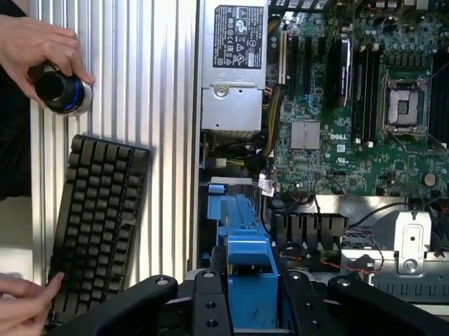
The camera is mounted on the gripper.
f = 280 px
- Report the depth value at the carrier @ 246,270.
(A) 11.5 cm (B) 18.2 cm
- A
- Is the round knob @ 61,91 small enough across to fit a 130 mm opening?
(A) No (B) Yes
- B
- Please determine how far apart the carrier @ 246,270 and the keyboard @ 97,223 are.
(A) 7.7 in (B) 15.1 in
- B
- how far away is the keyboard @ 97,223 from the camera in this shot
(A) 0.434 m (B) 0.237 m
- A
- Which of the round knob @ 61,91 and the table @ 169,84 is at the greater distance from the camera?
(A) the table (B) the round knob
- A
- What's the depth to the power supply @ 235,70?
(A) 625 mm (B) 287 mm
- B
